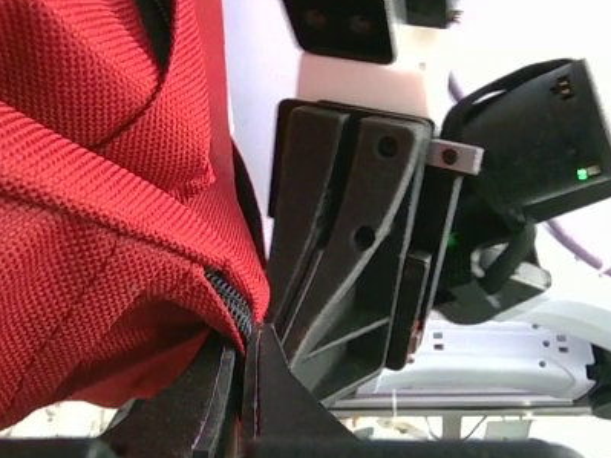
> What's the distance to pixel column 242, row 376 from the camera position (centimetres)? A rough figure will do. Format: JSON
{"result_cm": 11}
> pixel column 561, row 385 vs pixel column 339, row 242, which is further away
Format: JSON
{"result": "pixel column 561, row 385"}
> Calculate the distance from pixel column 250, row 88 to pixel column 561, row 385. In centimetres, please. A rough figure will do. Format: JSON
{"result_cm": 49}
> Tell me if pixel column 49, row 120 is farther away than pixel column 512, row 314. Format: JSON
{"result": false}
